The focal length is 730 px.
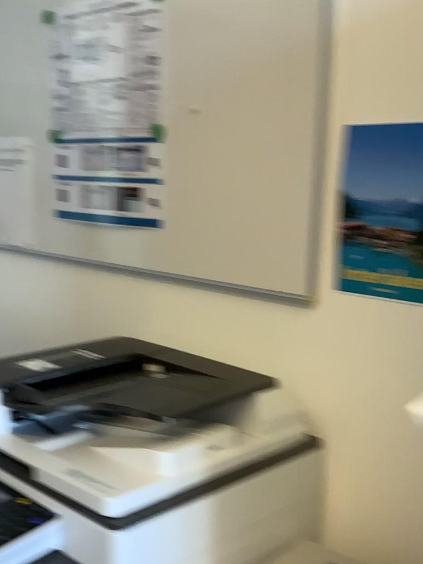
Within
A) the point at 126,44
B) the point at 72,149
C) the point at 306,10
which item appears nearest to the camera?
the point at 306,10

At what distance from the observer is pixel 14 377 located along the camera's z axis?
1.41 metres

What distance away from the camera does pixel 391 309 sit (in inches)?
51.5

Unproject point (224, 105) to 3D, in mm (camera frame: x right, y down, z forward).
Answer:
(27, -356, 1499)

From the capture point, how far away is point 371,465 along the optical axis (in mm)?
1321

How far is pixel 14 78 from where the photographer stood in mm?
2005

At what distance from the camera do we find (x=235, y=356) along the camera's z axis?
5.10 feet

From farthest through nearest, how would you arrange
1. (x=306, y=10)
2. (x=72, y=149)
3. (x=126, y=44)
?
1. (x=72, y=149)
2. (x=126, y=44)
3. (x=306, y=10)

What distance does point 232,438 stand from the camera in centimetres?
123

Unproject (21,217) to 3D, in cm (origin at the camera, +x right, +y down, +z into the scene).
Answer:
(-54, -18, 204)

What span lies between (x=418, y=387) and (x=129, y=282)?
75cm

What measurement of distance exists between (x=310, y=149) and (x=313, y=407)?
482 millimetres

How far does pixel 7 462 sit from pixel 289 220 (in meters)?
0.68

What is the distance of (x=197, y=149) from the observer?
1.55 m

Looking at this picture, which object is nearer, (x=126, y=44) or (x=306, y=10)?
(x=306, y=10)

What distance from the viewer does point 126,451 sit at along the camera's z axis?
1.19 metres

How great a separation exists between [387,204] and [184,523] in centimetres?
63

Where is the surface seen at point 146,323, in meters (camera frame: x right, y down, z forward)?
(-0.16, 0.10, 1.76)

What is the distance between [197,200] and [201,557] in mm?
741

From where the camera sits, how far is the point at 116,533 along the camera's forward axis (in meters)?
1.08

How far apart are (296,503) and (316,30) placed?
2.77 ft
